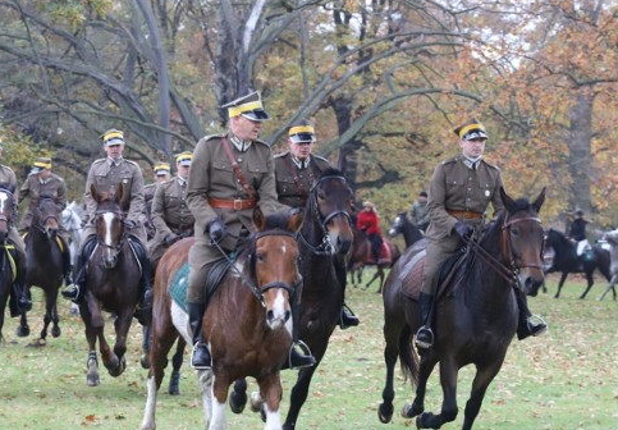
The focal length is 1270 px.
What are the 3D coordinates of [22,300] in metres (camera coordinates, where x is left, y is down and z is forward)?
(3.45, 1.02, 15.20)

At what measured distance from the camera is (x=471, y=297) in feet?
34.8

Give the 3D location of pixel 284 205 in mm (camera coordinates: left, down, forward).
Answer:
(218, -86, 11376)

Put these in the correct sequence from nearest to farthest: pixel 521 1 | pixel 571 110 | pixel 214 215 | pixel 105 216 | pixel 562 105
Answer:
pixel 214 215 → pixel 105 216 → pixel 562 105 → pixel 521 1 → pixel 571 110

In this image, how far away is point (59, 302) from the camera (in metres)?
28.5

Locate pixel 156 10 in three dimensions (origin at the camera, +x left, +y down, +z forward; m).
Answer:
(5.40, -7.23, 44.93)

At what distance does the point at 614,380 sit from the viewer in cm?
1698

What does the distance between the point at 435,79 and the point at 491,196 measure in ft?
104

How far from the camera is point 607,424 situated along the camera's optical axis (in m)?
12.8

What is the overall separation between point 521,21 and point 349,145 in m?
10.3

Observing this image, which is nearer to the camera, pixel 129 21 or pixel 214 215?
pixel 214 215

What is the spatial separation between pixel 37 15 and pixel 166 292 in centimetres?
2501

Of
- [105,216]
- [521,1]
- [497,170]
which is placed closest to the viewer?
[497,170]

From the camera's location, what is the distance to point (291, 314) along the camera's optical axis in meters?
8.98

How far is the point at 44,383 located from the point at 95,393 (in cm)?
117

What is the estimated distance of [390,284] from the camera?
1272 centimetres

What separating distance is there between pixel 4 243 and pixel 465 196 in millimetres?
5613

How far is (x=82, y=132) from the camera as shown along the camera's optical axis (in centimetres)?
3874

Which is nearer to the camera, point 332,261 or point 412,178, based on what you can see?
point 332,261

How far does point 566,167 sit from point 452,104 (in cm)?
914

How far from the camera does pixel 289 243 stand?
8748mm

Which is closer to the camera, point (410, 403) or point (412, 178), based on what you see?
point (410, 403)

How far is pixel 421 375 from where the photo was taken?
38.1 ft
